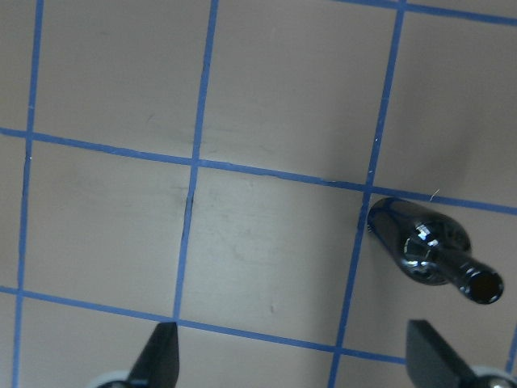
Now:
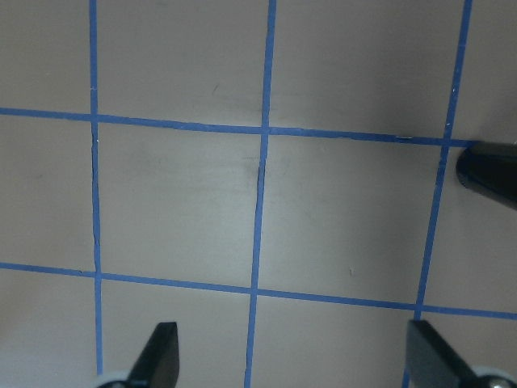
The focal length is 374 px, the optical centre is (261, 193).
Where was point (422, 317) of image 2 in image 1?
[341, 359]
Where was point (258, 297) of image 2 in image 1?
[180, 327]
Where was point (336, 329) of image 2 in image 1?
[255, 366]
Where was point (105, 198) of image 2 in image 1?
[33, 215]
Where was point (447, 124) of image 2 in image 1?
[369, 171]
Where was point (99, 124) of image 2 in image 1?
[34, 141]
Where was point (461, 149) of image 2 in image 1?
[380, 197]
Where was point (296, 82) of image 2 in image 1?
[228, 119]
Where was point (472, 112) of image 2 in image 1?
[394, 162]
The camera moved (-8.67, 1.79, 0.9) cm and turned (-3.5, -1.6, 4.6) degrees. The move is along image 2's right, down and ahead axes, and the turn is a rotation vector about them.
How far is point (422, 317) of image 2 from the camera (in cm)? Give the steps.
Match in image 1: (341, 359)
Lens distortion: small
Without the rotation = (341, 359) rotated by (3.5, 1.6, -4.6) degrees = (362, 326)
Parallax in x = 362 - 422 = -60 px
Pixels from centre = 362 - 261 = 101 px
Depth = (focal length * move right - pixels from centre * move ahead) / parallax = (374 * (-8.67) - 101 * 0.9) / (-60) = (-3242.58 - 90.9) / (-60) = -3333.48 / (-60) = 55.6 cm
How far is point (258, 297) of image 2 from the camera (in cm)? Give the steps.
Match in image 1: (180, 327)
Lens distortion: small
Without the rotation = (180, 327) rotated by (3.5, 1.6, -4.6) degrees = (202, 307)
Parallax in x = 202 - 258 = -56 px
Pixels from centre = 202 - 261 = -59 px
Depth = (focal length * move right - pixels from centre * move ahead) / parallax = (374 * (-8.67) - (-59) * 0.9) / (-56) = (-3242.58 - (-53.1)) / (-56) = -3189.48 / (-56) = 57.0 cm
